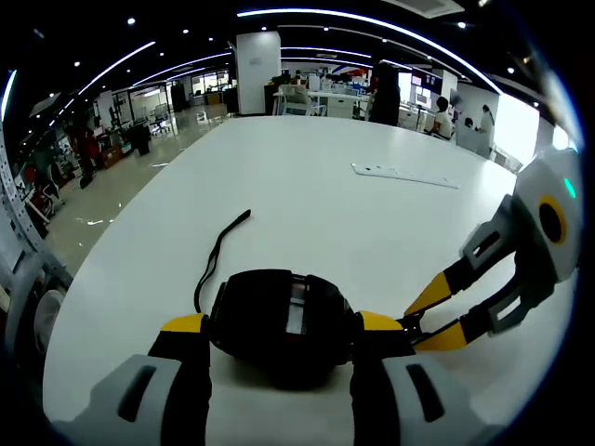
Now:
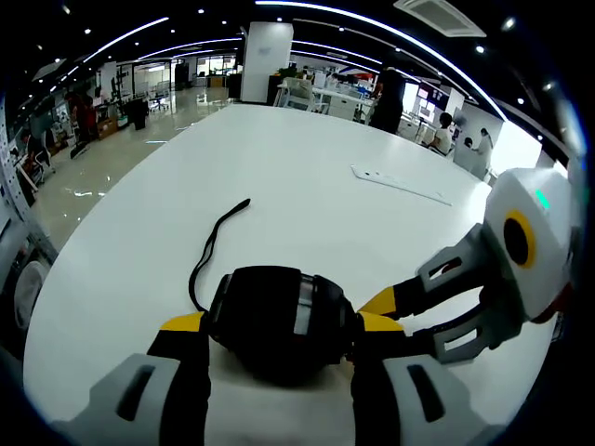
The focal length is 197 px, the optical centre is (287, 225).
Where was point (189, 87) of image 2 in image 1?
[187, 107]
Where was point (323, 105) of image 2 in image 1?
[322, 107]
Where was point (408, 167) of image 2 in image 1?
[411, 157]
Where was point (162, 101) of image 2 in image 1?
[162, 124]
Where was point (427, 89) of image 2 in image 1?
[420, 76]
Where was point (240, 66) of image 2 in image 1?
[234, 80]
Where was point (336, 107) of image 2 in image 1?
[333, 107]
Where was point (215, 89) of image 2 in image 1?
[213, 106]
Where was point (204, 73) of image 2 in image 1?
[201, 92]
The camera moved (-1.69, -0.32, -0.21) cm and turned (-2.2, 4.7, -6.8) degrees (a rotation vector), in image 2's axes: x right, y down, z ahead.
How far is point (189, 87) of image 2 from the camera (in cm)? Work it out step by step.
In image 1: (187, 107)
Lens distortion: too large to triangulate
Depth ≈ 411.6 cm
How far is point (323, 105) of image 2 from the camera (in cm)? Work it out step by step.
In image 1: (322, 107)
Lens distortion: too large to triangulate
Depth ≈ 248.9 cm
